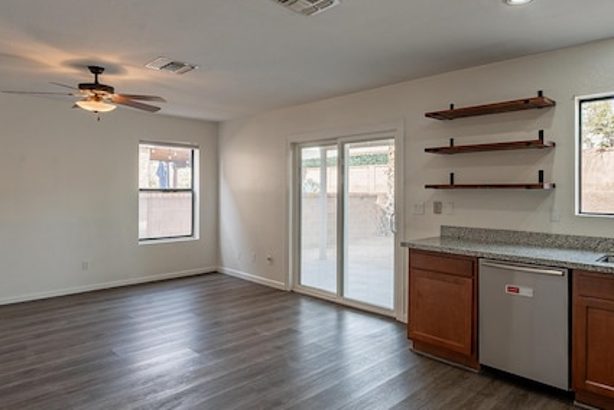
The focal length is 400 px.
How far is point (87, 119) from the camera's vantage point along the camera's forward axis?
5866 mm

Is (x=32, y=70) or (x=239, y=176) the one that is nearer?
(x=32, y=70)

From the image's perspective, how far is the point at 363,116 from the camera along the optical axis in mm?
4696

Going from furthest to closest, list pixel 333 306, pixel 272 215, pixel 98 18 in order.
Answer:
pixel 272 215
pixel 333 306
pixel 98 18

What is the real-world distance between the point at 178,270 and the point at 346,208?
128 inches

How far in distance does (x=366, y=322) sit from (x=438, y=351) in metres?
1.10

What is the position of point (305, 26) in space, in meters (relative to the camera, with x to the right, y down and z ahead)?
(0.00, -1.29, 2.88)

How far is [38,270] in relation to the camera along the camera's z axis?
5.65 m

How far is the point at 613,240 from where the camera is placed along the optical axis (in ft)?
9.29

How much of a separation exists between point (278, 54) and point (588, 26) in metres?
2.39

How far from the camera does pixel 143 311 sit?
16.4 feet

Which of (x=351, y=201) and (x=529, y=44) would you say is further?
(x=351, y=201)

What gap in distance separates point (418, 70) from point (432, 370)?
8.88 ft

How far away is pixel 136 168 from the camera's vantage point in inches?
250

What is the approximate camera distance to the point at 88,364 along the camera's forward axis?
11.7 feet

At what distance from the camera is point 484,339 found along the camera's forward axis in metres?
3.04

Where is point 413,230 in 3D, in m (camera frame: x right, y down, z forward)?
(1.15, 0.26, 4.22)

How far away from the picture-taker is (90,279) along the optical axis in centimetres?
604

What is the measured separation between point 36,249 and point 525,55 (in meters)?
6.10

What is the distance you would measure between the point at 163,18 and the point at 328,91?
7.55 ft

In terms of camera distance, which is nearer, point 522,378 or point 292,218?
point 522,378

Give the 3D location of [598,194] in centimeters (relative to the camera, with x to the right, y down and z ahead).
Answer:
(234, -9, 301)

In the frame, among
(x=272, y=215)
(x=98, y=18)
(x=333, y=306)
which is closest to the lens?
(x=98, y=18)
